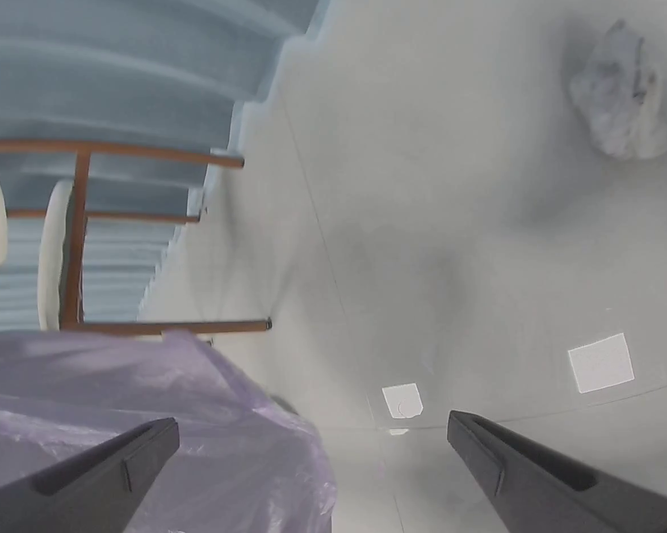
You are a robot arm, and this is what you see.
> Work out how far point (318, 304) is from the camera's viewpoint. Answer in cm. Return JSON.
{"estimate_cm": 52.1}
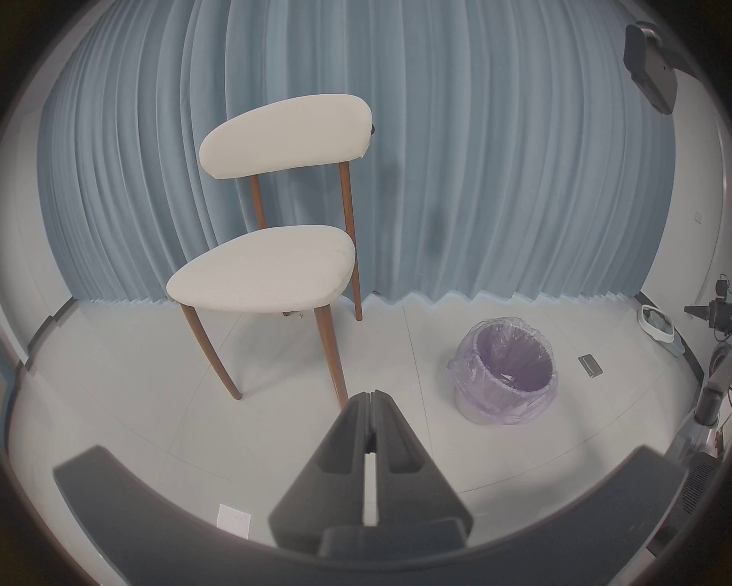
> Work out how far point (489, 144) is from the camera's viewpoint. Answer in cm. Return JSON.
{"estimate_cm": 56.9}
